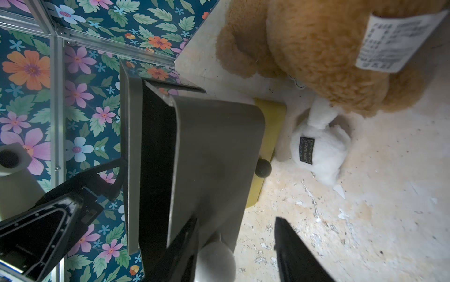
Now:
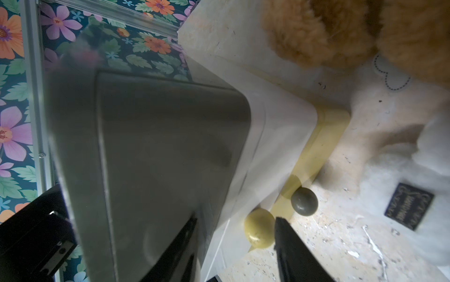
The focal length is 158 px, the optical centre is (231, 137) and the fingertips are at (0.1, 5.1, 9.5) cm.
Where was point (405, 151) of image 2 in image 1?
[305, 120]
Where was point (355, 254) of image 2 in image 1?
[300, 202]
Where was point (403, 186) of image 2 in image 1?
[302, 138]
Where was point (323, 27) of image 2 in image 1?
[246, 56]
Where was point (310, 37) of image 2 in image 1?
[238, 61]
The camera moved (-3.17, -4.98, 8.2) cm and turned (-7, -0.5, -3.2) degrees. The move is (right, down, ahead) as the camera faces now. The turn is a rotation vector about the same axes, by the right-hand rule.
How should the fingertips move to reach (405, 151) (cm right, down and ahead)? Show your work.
In image 1: (305, 120)
Lens distortion: small
Without the rotation = (305, 120) rotated by (7, 0.5, 3.2) degrees = (310, 104)
Shift in x = 310 - 405 = -95 px
Pixels from centre = 310 - 231 = 79 px
Depth = (focal length × move right - pixels from centre × move ahead) / shift = (158 × (-3.17) - 79 × 8.2) / (-95) = (-500.86 - 647.8) / (-95) = -1148.66 / (-95) = 12.1 cm
Right of the camera = (x - centre x) × depth / focal length = (405 - 231) × 12.1 / 158 = 13.3 cm
Down from the camera = (y - centre y) × depth / focal length = (151 - 137) × 12.1 / 158 = 1.1 cm
Offset = (right, down, depth) - fingertips = (13.3, 1.1, 12.1) - (0.1, 5.1, 9.5) = (13.2, -4.0, 2.6) cm
Between the fingers? no
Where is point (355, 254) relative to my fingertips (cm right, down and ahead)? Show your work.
In image 1: (300, 202)
Lens distortion: small
Without the rotation = (300, 202) rotated by (7, 0.5, 3.2) degrees = (296, 184)
Shift in y = 184 - 254 = -70 px
Pixels from centre = 184 - 137 = 47 px
Depth = (focal length × move down - pixels from centre × move ahead) / shift = (158 × (-4.98) - 47 × 8.2) / (-70) = (-786.84 - 385.4) / (-70) = -1172.24 / (-70) = 16.7 cm
Right of the camera ≈ 13.0 cm
Down from the camera ≈ 11.6 cm
Offset = (right, down, depth) - fingertips = (13.0, 11.6, 16.7) - (0.1, 5.1, 9.5) = (12.9, 6.5, 7.2) cm
Between the fingers? no
